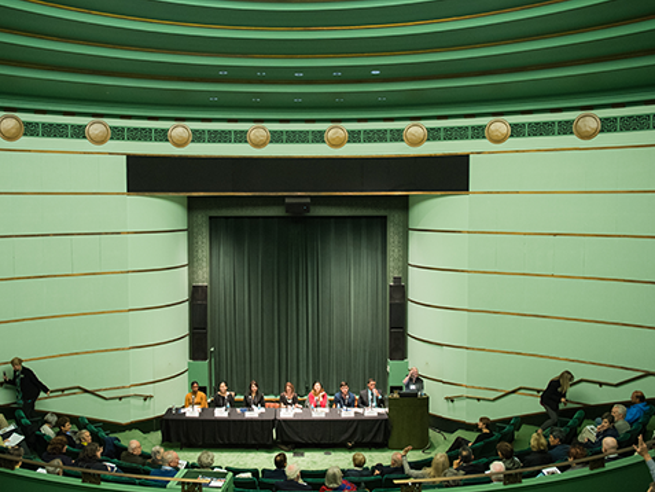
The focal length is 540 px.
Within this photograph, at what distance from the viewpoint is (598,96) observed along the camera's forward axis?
29.4 feet

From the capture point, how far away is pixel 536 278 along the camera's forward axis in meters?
9.49

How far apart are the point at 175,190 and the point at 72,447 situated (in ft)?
15.5

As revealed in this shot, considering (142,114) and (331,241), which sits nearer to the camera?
(142,114)

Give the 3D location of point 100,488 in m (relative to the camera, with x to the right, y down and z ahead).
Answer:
(-2.09, 2.24, 4.83)

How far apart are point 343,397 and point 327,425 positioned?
88 cm

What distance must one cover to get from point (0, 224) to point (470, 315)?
8233mm

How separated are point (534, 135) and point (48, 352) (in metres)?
9.14

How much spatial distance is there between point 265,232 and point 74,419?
16.4 ft

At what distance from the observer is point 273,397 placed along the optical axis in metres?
11.3

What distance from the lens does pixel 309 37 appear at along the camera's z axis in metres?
7.35

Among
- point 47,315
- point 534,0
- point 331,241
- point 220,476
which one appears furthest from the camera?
point 331,241

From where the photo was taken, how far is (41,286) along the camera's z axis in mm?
8833

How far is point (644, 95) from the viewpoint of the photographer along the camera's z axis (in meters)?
8.59

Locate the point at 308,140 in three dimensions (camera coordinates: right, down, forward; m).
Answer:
(-0.37, -1.99, 10.11)

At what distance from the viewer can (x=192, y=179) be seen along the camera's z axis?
977 centimetres

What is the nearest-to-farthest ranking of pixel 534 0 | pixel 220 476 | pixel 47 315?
pixel 220 476 < pixel 534 0 < pixel 47 315

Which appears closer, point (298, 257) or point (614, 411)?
point (614, 411)

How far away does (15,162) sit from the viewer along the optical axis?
8.57 metres

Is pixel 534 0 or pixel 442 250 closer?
pixel 534 0

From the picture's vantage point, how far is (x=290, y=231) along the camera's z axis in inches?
442

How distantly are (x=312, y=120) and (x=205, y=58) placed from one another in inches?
107

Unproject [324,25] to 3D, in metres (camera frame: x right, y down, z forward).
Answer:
(-0.04, -3.03, 7.35)
